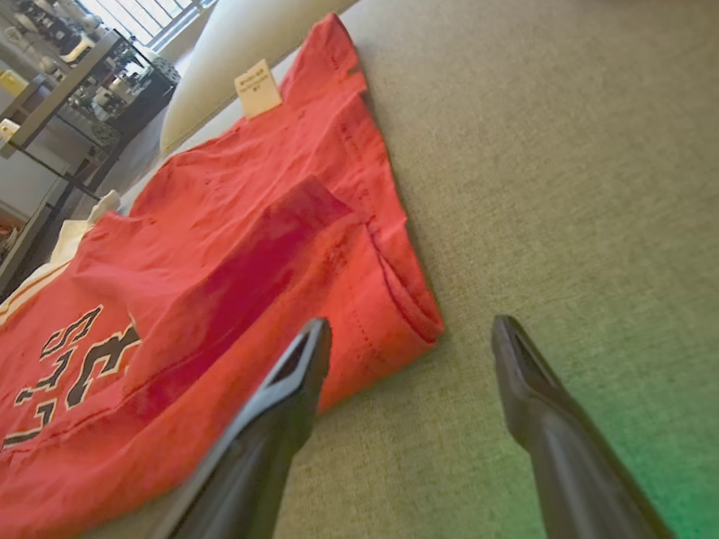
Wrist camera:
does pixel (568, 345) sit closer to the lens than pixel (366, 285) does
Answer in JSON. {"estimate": true}
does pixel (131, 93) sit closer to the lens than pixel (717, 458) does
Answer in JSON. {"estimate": false}
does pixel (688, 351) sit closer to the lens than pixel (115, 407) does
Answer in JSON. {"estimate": true}
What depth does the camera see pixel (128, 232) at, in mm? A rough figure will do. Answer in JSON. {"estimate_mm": 285}
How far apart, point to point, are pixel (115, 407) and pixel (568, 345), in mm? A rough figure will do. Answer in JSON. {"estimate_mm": 170}
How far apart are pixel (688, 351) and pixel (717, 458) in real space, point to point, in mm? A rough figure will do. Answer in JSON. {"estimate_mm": 22}
